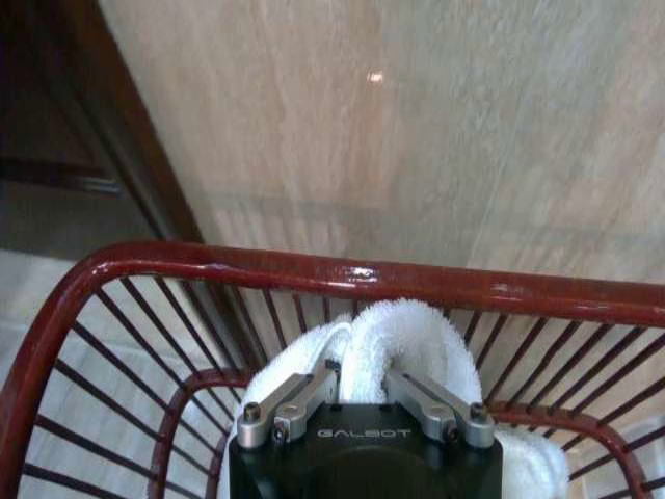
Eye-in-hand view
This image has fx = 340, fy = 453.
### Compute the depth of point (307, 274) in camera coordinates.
0.207 meters

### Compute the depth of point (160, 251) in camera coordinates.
0.218 meters

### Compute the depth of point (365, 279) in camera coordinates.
0.204 meters

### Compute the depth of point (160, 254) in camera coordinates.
0.217 meters

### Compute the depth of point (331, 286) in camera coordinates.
0.206 meters

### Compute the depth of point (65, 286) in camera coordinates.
0.209 meters

